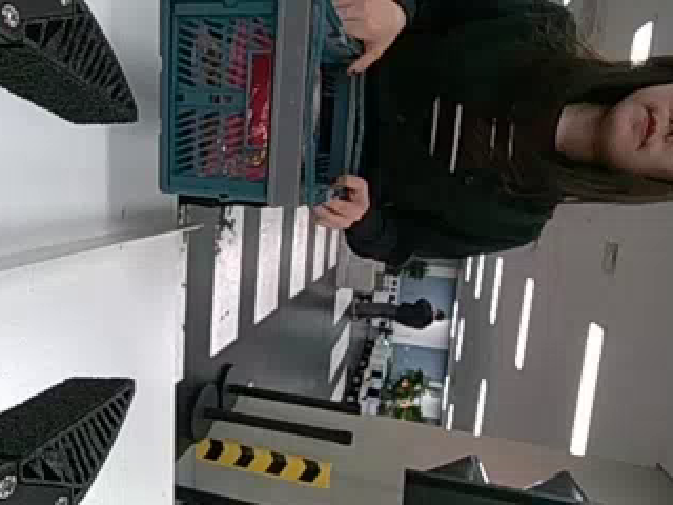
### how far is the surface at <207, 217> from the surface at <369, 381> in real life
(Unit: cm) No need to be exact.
855 cm

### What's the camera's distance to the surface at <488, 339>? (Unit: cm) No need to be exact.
886 cm

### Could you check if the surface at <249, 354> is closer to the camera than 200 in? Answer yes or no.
yes

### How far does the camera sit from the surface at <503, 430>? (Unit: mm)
6944 mm

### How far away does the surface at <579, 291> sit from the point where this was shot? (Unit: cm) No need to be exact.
457 cm

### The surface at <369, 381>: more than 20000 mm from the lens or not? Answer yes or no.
no

